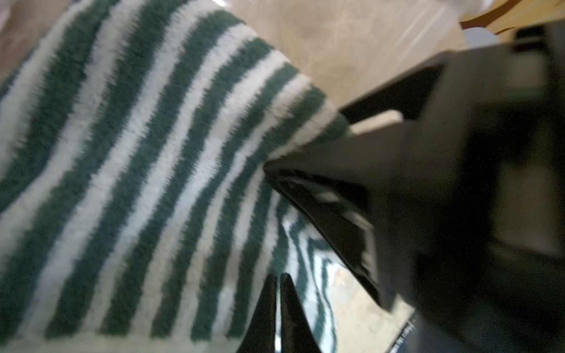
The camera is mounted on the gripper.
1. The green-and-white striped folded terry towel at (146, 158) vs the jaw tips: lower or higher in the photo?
Higher
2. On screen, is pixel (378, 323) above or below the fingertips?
Below
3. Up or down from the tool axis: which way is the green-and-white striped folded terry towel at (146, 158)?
Up
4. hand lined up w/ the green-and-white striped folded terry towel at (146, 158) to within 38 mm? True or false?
False
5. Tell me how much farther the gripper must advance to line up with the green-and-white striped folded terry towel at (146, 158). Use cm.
Roughly 2.0 cm
